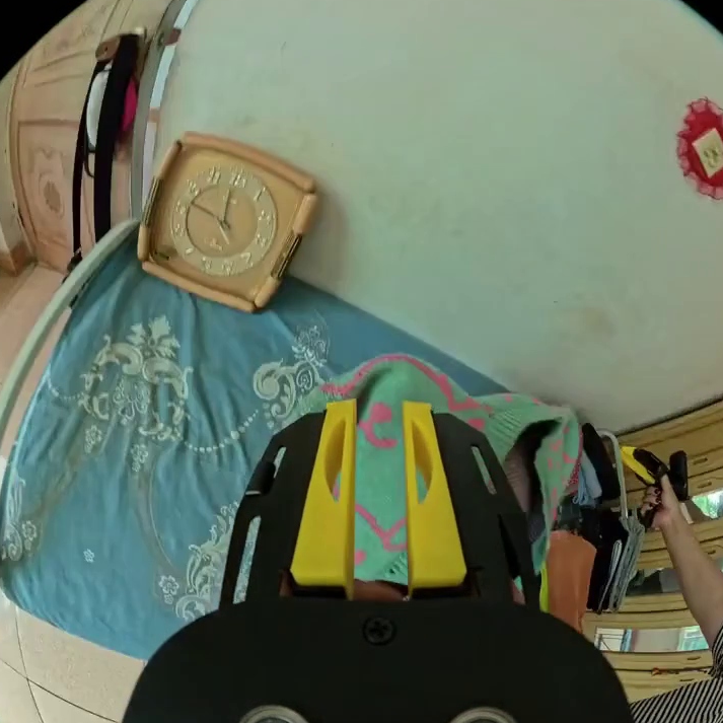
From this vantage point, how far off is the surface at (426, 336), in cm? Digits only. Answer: 90.9
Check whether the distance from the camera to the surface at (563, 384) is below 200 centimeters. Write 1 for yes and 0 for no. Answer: 1
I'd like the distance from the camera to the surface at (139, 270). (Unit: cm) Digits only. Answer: 59.8
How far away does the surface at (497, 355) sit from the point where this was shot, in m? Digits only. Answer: 0.938
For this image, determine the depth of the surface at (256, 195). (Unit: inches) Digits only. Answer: 22.4
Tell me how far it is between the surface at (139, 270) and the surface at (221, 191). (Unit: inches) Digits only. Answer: 11.4
